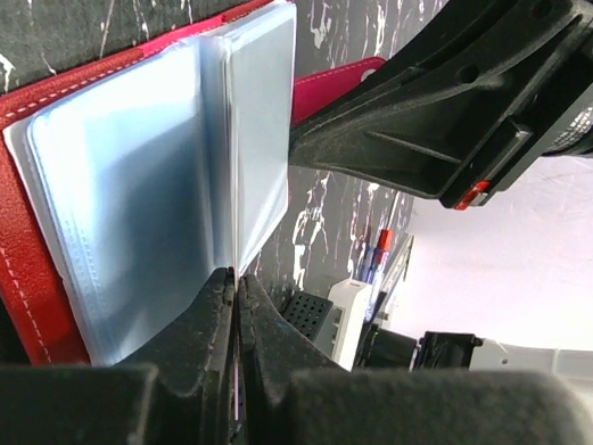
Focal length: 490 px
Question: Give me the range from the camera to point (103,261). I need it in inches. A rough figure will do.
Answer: roughly 5 in

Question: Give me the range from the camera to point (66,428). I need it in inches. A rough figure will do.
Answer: roughly 1 in

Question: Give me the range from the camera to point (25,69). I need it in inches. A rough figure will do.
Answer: roughly 4 in

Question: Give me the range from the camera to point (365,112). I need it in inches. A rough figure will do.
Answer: roughly 8 in

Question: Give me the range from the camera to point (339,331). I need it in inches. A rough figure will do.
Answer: roughly 16 in

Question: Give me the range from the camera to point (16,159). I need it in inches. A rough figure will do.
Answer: roughly 4 in

